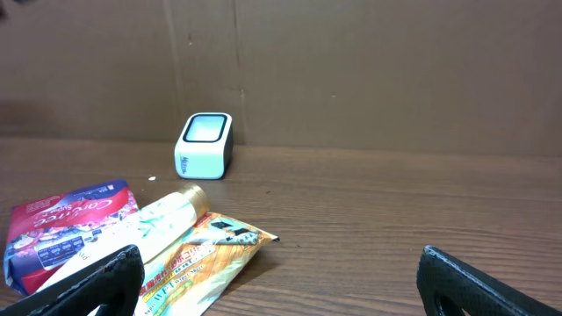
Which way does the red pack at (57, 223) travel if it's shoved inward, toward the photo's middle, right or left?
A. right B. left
A.
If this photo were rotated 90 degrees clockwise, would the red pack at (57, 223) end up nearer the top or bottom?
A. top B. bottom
A.
